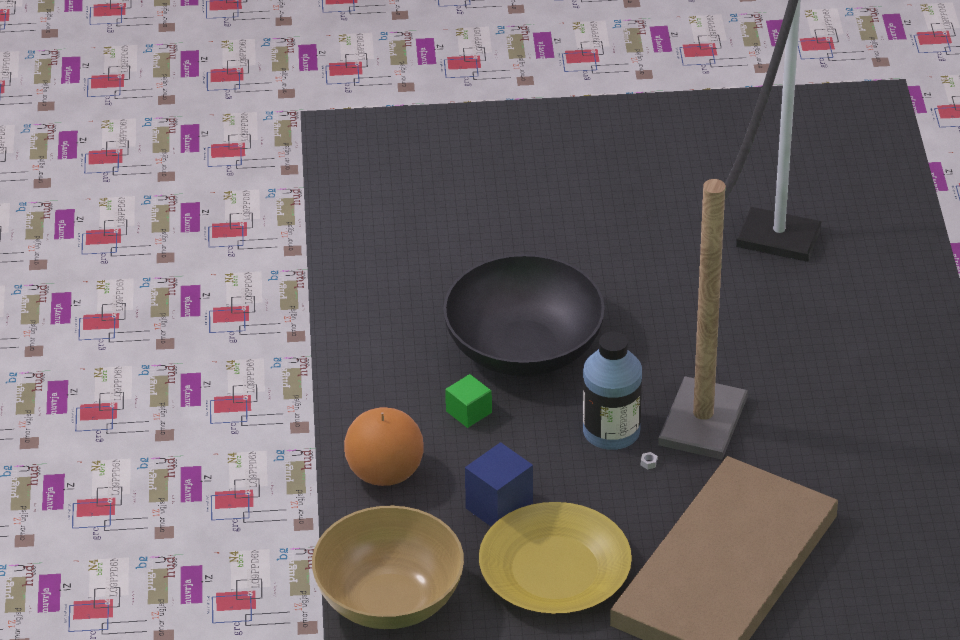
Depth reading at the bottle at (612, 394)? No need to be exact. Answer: roughly 11 ft
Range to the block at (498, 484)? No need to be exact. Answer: roughly 11 ft
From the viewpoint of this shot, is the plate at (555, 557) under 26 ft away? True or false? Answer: true
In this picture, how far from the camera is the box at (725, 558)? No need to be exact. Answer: roughly 11 ft
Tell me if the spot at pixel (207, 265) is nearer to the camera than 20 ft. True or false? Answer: true
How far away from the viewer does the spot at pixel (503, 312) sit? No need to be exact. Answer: roughly 12 ft
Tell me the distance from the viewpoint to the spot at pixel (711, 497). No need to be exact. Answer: roughly 11 ft
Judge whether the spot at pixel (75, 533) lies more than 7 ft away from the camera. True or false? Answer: true
